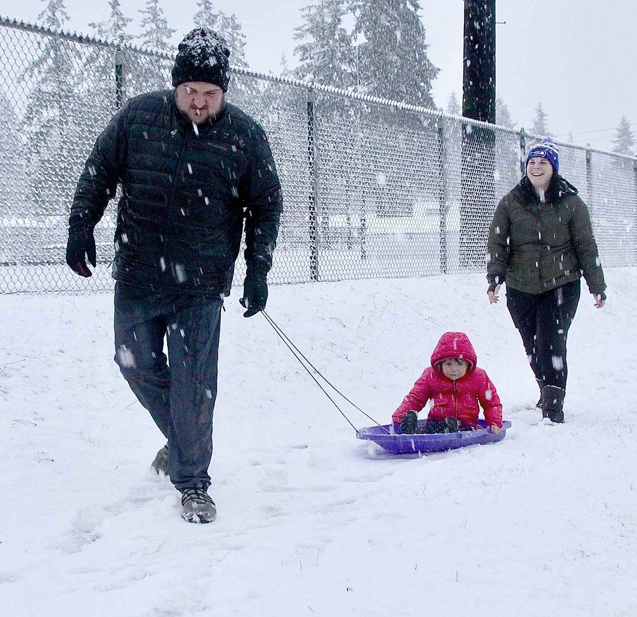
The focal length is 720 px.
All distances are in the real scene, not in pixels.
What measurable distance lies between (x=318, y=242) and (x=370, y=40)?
999 inches

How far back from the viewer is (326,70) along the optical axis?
3238 cm

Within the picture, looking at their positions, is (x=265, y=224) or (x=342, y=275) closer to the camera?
(x=265, y=224)

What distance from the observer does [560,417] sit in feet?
18.2

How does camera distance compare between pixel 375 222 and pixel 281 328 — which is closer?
pixel 281 328

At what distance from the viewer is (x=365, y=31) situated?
3144cm

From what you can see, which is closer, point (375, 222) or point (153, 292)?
point (153, 292)

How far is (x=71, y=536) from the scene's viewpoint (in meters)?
3.43

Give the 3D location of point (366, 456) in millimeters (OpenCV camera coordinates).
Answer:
(322, 1004, 4891)

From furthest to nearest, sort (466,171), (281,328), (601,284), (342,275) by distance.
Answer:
(466,171), (342,275), (281,328), (601,284)

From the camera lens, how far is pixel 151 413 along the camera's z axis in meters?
4.02

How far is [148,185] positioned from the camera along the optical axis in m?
3.65

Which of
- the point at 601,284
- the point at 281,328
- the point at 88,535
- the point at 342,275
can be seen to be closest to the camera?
the point at 88,535

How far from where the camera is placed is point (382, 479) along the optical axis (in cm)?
416

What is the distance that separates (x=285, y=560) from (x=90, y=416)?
105 inches

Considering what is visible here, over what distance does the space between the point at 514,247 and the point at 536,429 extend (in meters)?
1.59

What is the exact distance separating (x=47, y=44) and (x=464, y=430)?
4.73m

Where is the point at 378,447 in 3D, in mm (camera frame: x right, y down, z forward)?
(420, 972, 5055)

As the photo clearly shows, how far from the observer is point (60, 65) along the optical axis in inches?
250

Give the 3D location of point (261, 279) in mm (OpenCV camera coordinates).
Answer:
(-297, -153, 3766)

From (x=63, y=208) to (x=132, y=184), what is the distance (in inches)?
116

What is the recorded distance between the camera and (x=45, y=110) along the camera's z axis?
20.6 ft

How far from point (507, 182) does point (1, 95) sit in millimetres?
8347
